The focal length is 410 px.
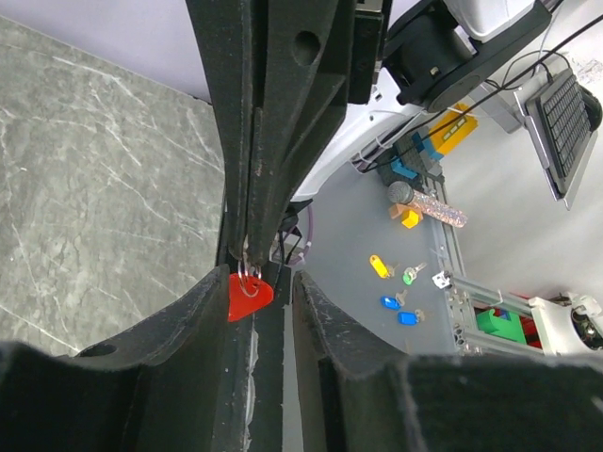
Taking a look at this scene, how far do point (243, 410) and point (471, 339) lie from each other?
521mm

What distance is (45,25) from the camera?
0.660 m

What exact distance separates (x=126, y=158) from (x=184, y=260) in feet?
0.602

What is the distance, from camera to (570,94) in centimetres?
73.0

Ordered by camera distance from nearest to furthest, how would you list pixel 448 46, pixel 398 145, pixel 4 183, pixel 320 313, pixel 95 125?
pixel 320 313 → pixel 448 46 → pixel 4 183 → pixel 95 125 → pixel 398 145

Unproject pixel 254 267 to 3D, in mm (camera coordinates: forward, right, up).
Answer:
(164, -19, -17)

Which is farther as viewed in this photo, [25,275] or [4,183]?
[4,183]

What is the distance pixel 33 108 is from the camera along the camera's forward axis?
0.561 m

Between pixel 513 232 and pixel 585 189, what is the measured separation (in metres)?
0.302

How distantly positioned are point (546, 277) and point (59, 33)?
2.046 m

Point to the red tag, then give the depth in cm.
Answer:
[249, 295], 16.8 cm

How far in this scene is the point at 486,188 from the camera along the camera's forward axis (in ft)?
4.554

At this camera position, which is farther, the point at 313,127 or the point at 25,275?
the point at 25,275

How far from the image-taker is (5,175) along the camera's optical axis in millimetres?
499

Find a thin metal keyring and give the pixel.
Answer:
(244, 269)

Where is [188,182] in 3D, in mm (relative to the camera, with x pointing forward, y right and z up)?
(652, -183, 71)

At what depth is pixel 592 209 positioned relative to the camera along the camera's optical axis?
1457mm

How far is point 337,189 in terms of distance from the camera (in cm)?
84.0

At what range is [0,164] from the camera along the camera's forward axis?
19.70 inches
